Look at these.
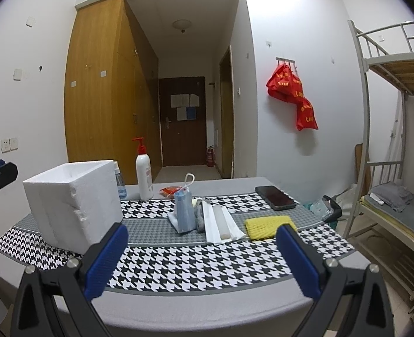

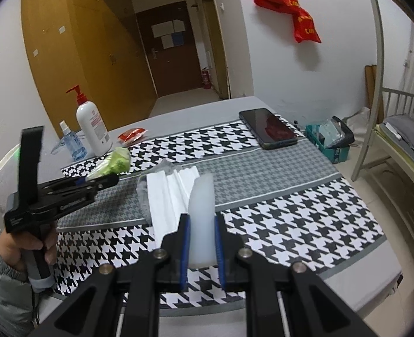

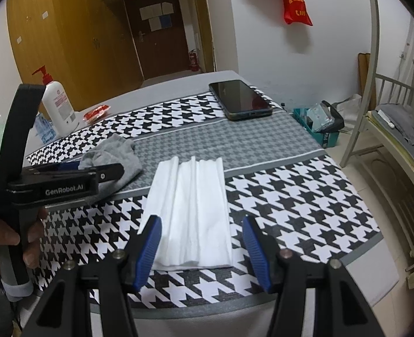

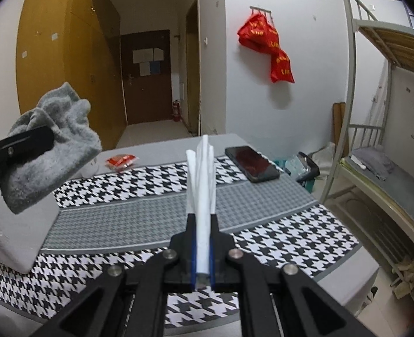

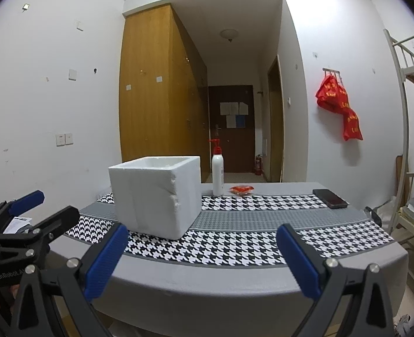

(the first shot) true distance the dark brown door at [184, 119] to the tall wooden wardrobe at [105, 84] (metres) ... 2.64
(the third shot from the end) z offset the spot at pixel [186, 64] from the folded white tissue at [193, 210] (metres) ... 3.14
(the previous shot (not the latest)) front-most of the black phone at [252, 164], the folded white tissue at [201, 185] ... folded white tissue
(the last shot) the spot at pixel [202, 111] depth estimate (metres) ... 3.33
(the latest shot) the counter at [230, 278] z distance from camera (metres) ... 0.25
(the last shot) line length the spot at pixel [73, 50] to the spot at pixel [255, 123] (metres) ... 3.72
